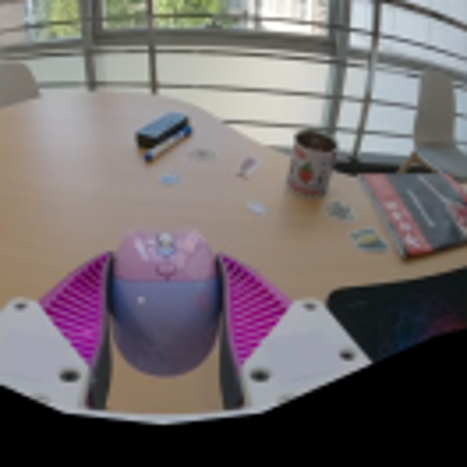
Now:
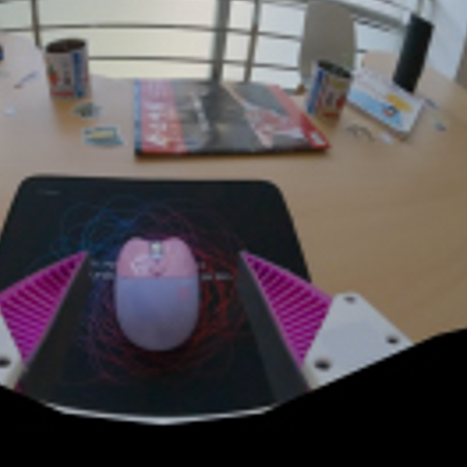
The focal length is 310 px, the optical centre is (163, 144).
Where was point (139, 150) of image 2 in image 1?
[408, 253]
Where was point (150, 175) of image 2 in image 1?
[418, 274]
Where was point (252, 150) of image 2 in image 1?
[462, 241]
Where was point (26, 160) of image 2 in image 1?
[316, 271]
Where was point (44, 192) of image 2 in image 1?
[353, 304]
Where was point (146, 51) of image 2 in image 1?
[264, 116]
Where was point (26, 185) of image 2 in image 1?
[334, 299]
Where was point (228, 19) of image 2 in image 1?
[343, 86]
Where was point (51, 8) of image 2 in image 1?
[170, 66]
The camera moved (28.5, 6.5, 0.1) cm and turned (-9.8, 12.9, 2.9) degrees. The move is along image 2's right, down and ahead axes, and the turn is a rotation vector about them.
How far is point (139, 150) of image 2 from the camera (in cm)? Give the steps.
Same point in image 1: (408, 253)
Lens distortion: too large to triangulate
Estimated depth: about 38.3 cm
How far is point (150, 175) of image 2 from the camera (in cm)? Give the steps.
Same point in image 1: (418, 274)
Lens distortion: too large to triangulate
Estimated depth: about 35.8 cm
